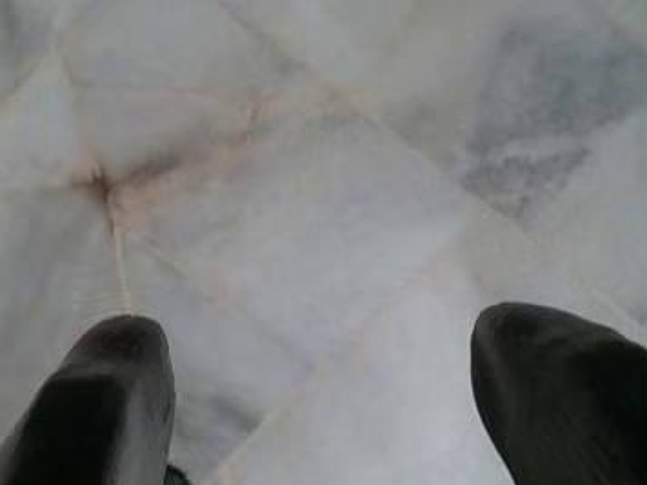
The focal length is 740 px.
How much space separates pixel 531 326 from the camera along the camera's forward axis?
0.304 feet

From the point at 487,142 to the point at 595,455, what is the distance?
2.378 ft

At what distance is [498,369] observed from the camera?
95 millimetres

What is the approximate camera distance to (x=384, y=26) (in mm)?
785

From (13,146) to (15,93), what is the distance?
0.05 metres

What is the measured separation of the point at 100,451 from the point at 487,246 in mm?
705

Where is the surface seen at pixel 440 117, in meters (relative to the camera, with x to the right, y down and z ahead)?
(0.116, -0.125, 0.769)

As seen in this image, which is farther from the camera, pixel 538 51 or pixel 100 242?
pixel 538 51

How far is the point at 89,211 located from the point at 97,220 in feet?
0.04

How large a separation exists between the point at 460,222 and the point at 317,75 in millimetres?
203

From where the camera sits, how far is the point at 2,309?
0.64 meters

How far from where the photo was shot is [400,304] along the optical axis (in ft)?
2.34

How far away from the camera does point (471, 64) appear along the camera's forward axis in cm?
79.4

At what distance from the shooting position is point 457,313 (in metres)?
0.72

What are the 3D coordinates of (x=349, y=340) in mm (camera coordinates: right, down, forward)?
(23, 92, 696)

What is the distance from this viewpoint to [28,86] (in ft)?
2.28

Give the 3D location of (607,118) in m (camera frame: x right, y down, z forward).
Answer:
(0.293, -0.127, 0.813)

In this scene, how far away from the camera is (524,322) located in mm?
95

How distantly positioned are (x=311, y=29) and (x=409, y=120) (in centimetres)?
13.6
